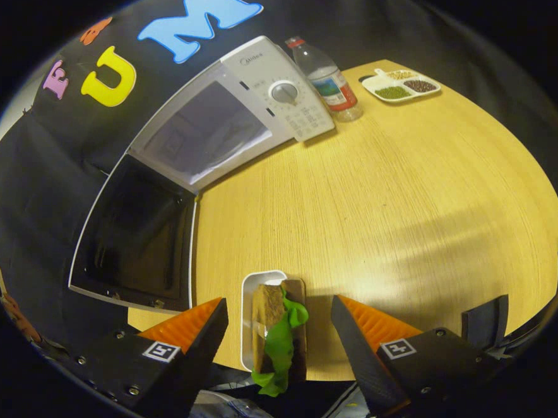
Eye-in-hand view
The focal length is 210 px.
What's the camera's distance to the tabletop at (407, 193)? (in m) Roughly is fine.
~0.23 m.

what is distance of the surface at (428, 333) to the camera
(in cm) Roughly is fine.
~6 cm.

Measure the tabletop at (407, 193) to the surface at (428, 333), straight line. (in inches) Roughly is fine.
~9 in.

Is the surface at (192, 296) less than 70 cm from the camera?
Yep.

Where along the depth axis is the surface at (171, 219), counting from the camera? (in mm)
~433 mm.

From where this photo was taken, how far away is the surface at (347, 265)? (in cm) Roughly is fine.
~24 cm.

